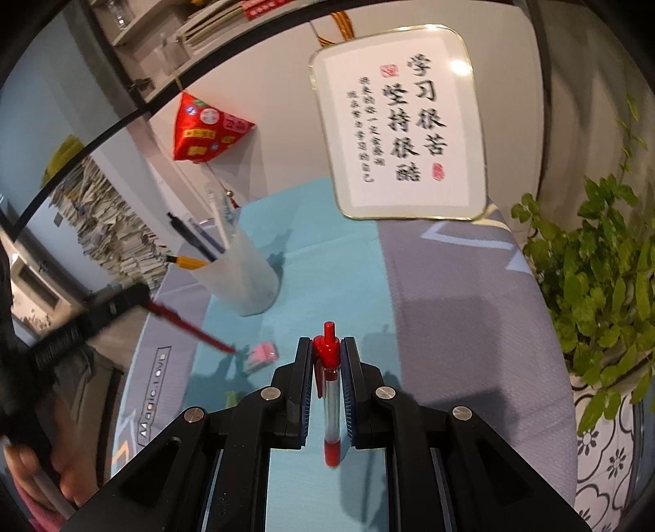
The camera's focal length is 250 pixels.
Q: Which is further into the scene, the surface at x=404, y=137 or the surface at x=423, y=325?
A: the surface at x=404, y=137
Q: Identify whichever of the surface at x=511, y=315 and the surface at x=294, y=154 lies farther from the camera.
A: the surface at x=294, y=154
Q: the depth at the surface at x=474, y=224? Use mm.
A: 251 millimetres
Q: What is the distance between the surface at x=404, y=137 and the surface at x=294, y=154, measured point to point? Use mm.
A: 425 millimetres
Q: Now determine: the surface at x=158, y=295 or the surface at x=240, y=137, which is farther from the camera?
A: the surface at x=240, y=137
